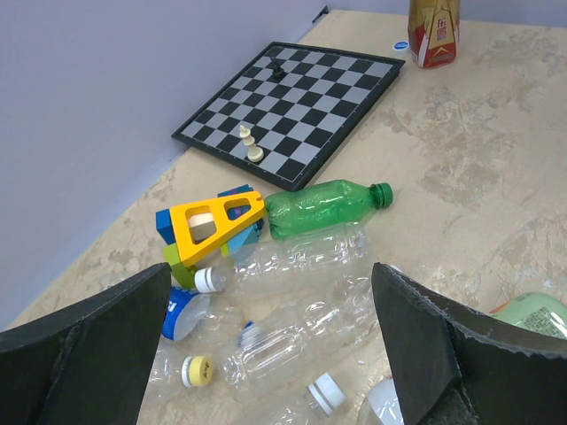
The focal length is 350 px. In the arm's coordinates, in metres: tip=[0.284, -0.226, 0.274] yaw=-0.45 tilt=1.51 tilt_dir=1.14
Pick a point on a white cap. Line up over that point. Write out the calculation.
White cap: pixel (325, 391)
Spot straight below the gripper: (356, 391)
Gap right in the picture ~ -0.022 m
Gap up in the picture ~ -0.006 m
Picture right, in the arm's axes = (cos(yaw), sin(yaw)) = (cos(-0.45), sin(-0.45)) = (0.900, -0.435)
Picture up, in the arm's axes = (-sin(yaw), cos(yaw)) = (0.435, 0.900)
Move = gap right * picture right + gap up * picture up = -0.022 * (0.900, -0.435) + (-0.006) * (0.435, 0.900) = (-0.022, 0.004) m
Target = tip + move = (0.284, -0.226) + (-0.022, 0.004) = (0.262, -0.222) m
Length of the move = sqrt((-0.022)**2 + 0.004**2) = 0.022 m
Lined up before moving (within 0.02 m)? 0.022 >= 0.02, so no
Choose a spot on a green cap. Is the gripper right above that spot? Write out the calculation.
Green cap: pixel (383, 194)
Spot straight below the gripper: (356, 391)
Gap right in the picture ~ 0.065 m
Gap up in the picture ~ 0.216 m
Picture right, in the arm's axes = (cos(yaw), sin(yaw)) = (cos(-0.45), sin(-0.45)) = (0.900, -0.435)
Picture up, in the arm's axes = (-sin(yaw), cos(yaw)) = (0.435, 0.900)
Move = gap right * picture right + gap up * picture up = 0.065 * (0.900, -0.435) + 0.216 * (0.435, 0.900) = (0.152, 0.166) m
Target = tip + move = (0.284, -0.226) + (0.152, 0.166) = (0.436, -0.060) m
Length of the move = sqrt(0.152**2 + 0.166**2) = 0.225 m
Lined up (within 0.02 m)? 0.225 >= 0.02, so no
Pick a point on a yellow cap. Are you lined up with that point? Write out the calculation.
Yellow cap: pixel (198, 367)
Spot straight below the gripper: (356, 391)
Gap right in the picture ~ -0.154 m
Gap up in the picture ~ 0.022 m
Picture right, in the arm's axes = (cos(yaw), sin(yaw)) = (cos(-0.45), sin(-0.45)) = (0.900, -0.435)
Picture up, in the arm's axes = (-sin(yaw), cos(yaw)) = (0.435, 0.900)
Move = gap right * picture right + gap up * picture up = -0.154 * (0.900, -0.435) + 0.022 * (0.435, 0.900) = (-0.129, 0.087) m
Target = tip + move = (0.284, -0.226) + (-0.129, 0.087) = (0.155, -0.139) m
Length of the move = sqrt((-0.129)**2 + 0.087**2) = 0.156 m
Lined up (within 0.02 m)? 0.156 >= 0.02, so no
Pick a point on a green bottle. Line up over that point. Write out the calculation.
Green bottle: pixel (310, 208)
Spot straight below the gripper: (356, 391)
Gap right in the picture ~ -0.023 m
Gap up in the picture ~ 0.192 m
Picture right, in the arm's axes = (cos(yaw), sin(yaw)) = (cos(-0.45), sin(-0.45)) = (0.900, -0.435)
Picture up, in the arm's axes = (-sin(yaw), cos(yaw)) = (0.435, 0.900)
Move = gap right * picture right + gap up * picture up = -0.023 * (0.900, -0.435) + 0.192 * (0.435, 0.900) = (0.063, 0.183) m
Target = tip + move = (0.284, -0.226) + (0.063, 0.183) = (0.347, -0.043) m
Length of the move = sqrt(0.063**2 + 0.183**2) = 0.194 m
Lined up before moving (within 0.02 m)? 0.194 >= 0.02, so no
